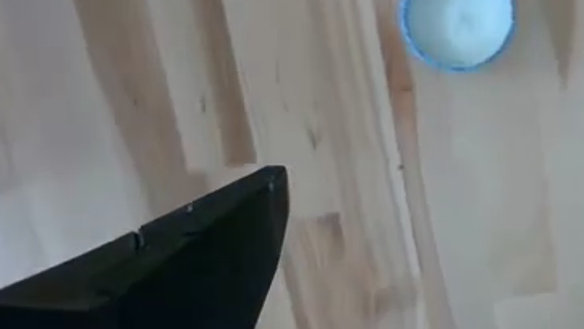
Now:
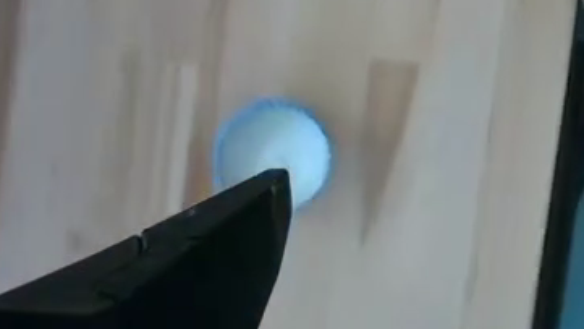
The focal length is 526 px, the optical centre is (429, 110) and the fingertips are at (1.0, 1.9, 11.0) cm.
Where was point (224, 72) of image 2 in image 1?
out of view
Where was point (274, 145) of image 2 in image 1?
[453, 0]
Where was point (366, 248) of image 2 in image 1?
[567, 85]
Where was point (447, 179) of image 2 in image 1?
out of view
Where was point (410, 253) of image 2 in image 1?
out of view
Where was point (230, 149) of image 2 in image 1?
[415, 16]
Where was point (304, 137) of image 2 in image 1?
out of view
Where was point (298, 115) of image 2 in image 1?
out of view
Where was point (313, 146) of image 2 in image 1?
out of view
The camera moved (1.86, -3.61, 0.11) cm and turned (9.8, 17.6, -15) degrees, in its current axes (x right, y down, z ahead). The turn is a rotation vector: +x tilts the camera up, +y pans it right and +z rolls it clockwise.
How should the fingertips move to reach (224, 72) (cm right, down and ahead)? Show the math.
In image 1: out of view, so can't triangulate
Depth ~ 30.4 cm
Right of the camera = (x - centre x) * depth / focal length = (224 - 429) * 30.4 / 526 = -11.8 cm
Down from the camera = (y - centre y) * depth / focal length = (72 - 110) * 30.4 / 526 = -2.2 cm
From the fingertips = (right, down, depth) - fingertips = (-11.8, -2.2, 30.4) - (1.0, 1.9, 11.0) = (-12.8, -4.1, 19.4) cm
Between the fingers? no
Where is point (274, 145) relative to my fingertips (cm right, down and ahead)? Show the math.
In image 1: (453, 0)
Lens distortion: small
With the camera's turn undone = (453, 0) rotated by (-9.8, -17.6, 15) degrees = (307, 78)
Parallax in y = 78 - 145 = -67 px
Pixels from centre = 78 - 110 = -32 px
Depth = (focal length * move down - pixels from centre * move ahead) / parallax = (526 * (-3.61) - (-32) * 0.11) / (-67) = (-1898.86 - (-3.52)) / (-67) = -1895.34 / (-67) = 28.3 cm
Right of the camera = (x - centre x) * depth / focal length = (274 - 429) * 28.3 / 526 = -8.3 cm
Down from the camera = (y - centre y) * depth / focal length = (145 - 110) * 28.3 / 526 = 1.9 cm
From the fingertips = (right, down, depth) - fingertips = (-8.3, 1.9, 28.3) - (1.0, 1.9, 11.0) = (-9.3, 0.0, 17.3) cm
Between the fingers? no
